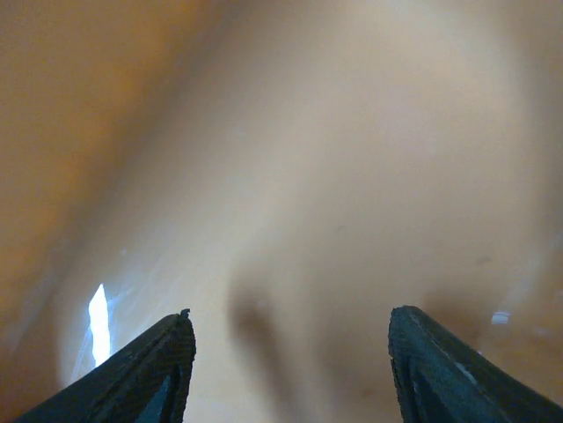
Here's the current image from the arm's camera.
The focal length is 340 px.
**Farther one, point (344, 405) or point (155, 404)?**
point (344, 405)

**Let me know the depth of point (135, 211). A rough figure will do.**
116 mm

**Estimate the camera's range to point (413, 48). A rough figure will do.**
112 mm

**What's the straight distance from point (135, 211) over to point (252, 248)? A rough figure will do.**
42 mm

